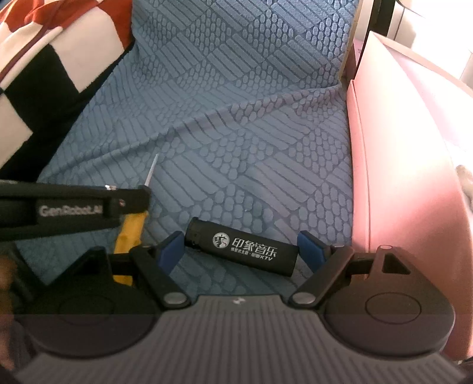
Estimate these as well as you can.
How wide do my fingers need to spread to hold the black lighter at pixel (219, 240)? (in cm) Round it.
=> My estimate is 2 centimeters.
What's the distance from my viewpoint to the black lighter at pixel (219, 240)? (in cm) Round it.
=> Estimated at 14 centimeters.
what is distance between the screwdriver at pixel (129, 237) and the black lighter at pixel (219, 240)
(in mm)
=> Roughly 78 millimeters.
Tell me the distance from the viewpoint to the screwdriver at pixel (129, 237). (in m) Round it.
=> Estimated at 0.15 meters.
